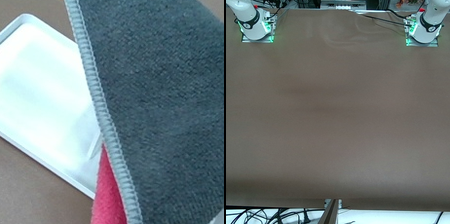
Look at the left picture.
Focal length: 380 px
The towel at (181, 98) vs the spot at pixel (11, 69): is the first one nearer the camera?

Yep.

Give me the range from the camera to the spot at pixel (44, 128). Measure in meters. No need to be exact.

Around 0.29 meters.

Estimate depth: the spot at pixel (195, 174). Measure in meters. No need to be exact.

Around 0.14 meters.

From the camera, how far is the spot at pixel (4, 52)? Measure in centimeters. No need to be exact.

Around 31 centimeters.

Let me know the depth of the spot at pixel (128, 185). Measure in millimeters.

Around 129 millimeters.

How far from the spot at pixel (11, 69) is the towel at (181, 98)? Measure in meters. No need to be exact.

Around 0.19 meters.

